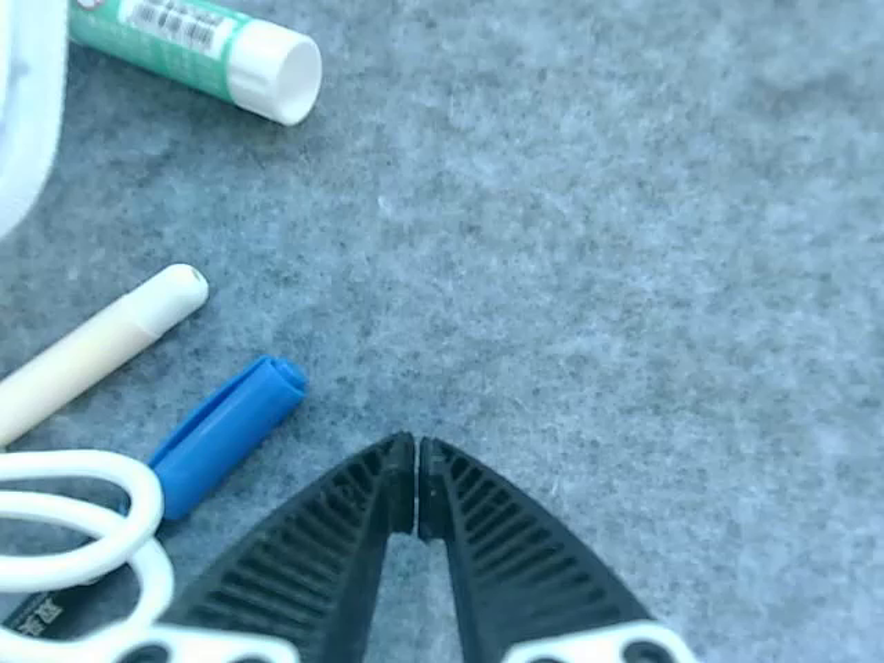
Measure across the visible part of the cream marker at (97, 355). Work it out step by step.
Real span ~ 1.2 cm
Opposite edges: (78, 327), (110, 373)
Span in the image = sqrt((110 - 78)**2 + (373 - 327)**2) = 56 px
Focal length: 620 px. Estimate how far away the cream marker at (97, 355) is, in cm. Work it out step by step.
Distance from the camera = focal length * real span / span in the image = 620 * 1.2 / 56 = 13.3 cm
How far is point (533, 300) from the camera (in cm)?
14.1
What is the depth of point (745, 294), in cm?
13.8
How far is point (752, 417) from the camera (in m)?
0.135
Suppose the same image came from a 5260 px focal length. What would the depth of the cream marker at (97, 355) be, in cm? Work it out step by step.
Distance from the camera = focal length * real span / span in the image = 5260 * 1.2 / 56 = 112.7 cm
